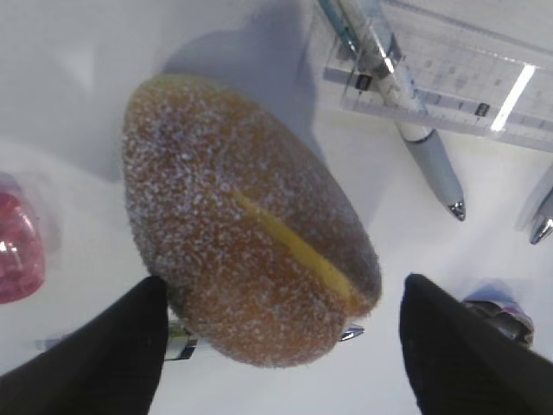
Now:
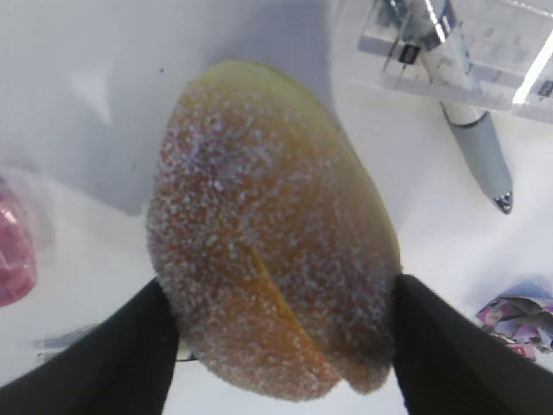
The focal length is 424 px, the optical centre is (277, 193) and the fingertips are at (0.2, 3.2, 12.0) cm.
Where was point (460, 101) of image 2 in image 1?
[409, 120]
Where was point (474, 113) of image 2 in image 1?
[423, 130]
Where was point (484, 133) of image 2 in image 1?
[433, 148]
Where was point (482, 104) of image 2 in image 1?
[428, 122]
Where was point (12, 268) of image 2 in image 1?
[24, 267]
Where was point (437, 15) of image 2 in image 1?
[385, 51]
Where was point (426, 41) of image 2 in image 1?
[378, 72]
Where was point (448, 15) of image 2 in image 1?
[394, 50]
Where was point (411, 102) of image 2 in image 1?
[370, 122]
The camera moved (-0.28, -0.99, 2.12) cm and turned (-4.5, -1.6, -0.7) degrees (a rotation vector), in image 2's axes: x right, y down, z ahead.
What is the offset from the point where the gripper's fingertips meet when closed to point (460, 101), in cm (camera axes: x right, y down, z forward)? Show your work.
In image 1: (409, 120)
Lens distortion: small
Corrected for the turn = (409, 120) rotated by (4.5, 1.6, 0.7) degrees = (426, 86)
Shift in x = 426 - 460 = -34 px
Pixels from centre = 426 - 277 = 149 px
Depth = (focal length * move right - pixels from centre * move ahead) / shift = (424 * (-0.28) - 149 * 2.12) / (-34) = (-118.72 - 315.88) / (-34) = -434.6 / (-34) = 12.8 cm
Right of the camera = (x - centre x) * depth / focal length = (460 - 277) * 12.8 / 424 = 5.5 cm
Down from the camera = (y - centre y) * depth / focal length = (101 - 193) * 12.8 / 424 = -2.8 cm
Offset = (right, down, depth) - fingertips = (5.5, -2.8, 12.8) - (0.2, 3.2, 12.0) = (5.3, -6.0, 0.8) cm
Between the fingers? no
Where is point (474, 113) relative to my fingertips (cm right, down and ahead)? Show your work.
In image 1: (423, 130)
Lens distortion: small
Corrected for the turn = (423, 130) rotated by (4.5, 1.6, 0.7) degrees = (440, 97)
Shift in x = 440 - 474 = -34 px
Pixels from centre = 440 - 277 = 163 px
Depth = (focal length * move right - pixels from centre * move ahead) / shift = (424 * (-0.28) - 163 * 2.12) / (-34) = (-118.72 - 345.56) / (-34) = -464.28 / (-34) = 13.7 cm
Right of the camera = (x - centre x) * depth / focal length = (474 - 277) * 13.7 / 424 = 6.4 cm
Down from the camera = (y - centre y) * depth / focal length = (113 - 193) * 13.7 / 424 = -2.6 cm
Offset = (right, down, depth) - fingertips = (6.4, -2.6, 13.7) - (0.2, 3.2, 12.0) = (6.2, -5.8, 1.7) cm
Between the fingers? no
